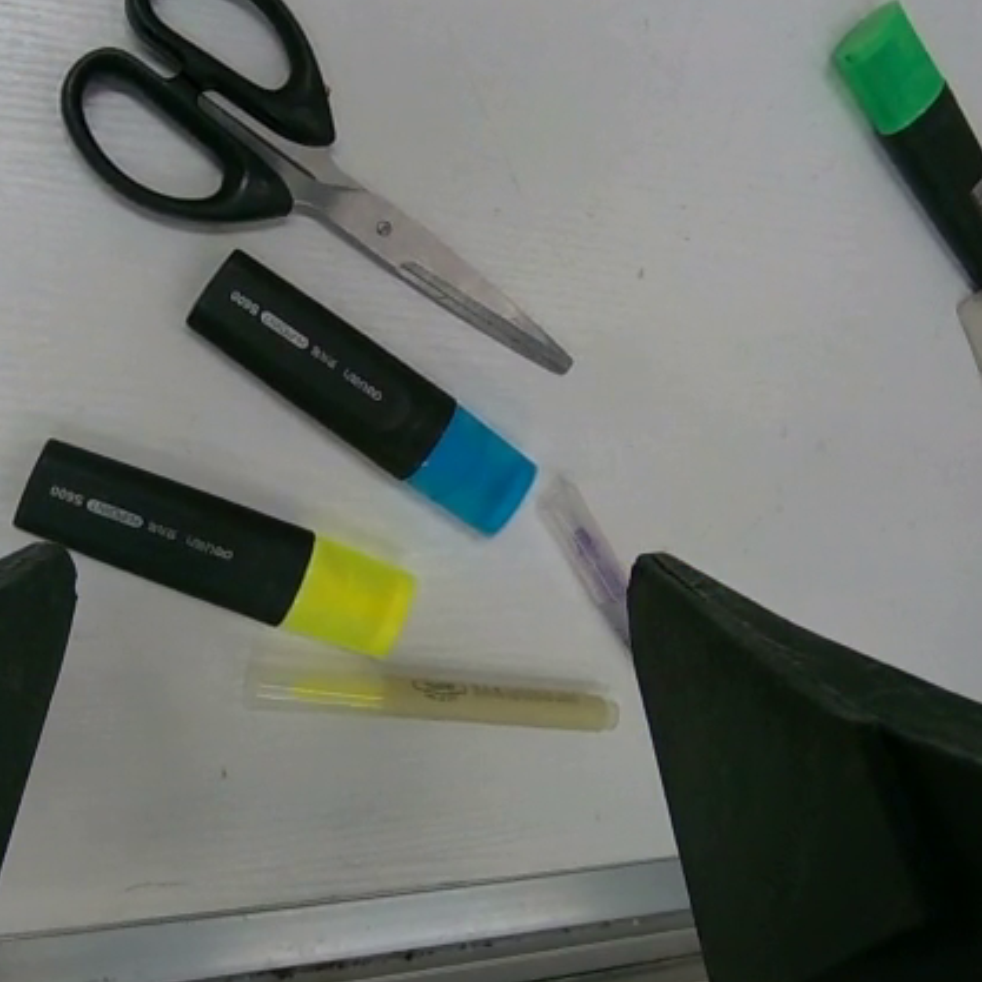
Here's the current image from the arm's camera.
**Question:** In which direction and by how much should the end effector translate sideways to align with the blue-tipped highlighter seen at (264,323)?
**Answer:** 2.4 centimetres left

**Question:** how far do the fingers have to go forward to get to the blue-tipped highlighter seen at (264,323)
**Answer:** Approximately 9.5 centimetres

